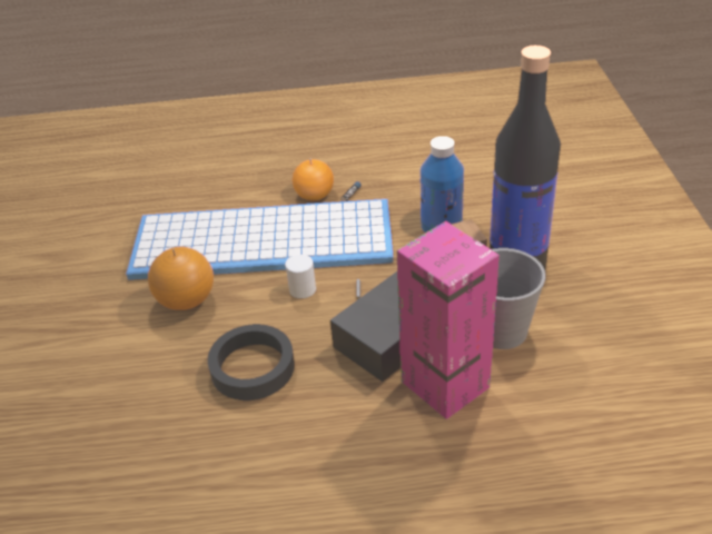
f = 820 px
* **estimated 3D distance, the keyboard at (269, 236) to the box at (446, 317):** 16.0 inches
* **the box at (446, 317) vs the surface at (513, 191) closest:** The box at (446, 317)
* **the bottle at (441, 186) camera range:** 42.5 inches
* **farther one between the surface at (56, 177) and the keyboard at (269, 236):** The surface at (56, 177)
